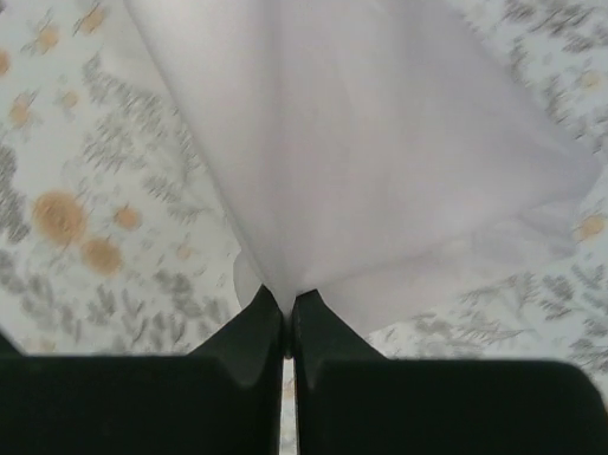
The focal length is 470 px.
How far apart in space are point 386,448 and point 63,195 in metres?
0.356

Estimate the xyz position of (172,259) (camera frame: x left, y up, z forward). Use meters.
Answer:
(0.097, -0.023, 0.341)

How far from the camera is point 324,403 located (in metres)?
0.038

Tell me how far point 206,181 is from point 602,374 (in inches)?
12.34

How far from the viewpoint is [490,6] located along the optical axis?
27.6 cm

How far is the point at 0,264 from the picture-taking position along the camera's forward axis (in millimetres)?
355

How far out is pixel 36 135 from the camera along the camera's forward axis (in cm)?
32.3

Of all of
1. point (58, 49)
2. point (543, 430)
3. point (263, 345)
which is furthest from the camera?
point (58, 49)

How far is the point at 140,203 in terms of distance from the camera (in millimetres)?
331

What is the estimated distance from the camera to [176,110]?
0.310 m

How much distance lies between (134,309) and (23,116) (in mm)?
161

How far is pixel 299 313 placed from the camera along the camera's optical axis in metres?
0.102

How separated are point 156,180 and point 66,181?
0.068 metres

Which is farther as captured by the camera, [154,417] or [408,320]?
[408,320]

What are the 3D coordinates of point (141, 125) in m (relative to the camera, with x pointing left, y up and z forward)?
(0.112, 0.070, 0.315)

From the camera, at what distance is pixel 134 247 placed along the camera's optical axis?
341 millimetres

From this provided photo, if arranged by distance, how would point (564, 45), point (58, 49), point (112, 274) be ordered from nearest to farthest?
point (564, 45), point (58, 49), point (112, 274)

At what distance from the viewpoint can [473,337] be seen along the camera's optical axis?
0.337 meters

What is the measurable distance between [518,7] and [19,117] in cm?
33.8

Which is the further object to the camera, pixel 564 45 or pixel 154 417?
pixel 564 45

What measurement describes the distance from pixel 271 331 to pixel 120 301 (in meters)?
0.297

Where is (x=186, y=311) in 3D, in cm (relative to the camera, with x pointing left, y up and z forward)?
(8.9, -6.4, 35.2)

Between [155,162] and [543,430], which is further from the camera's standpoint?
[155,162]
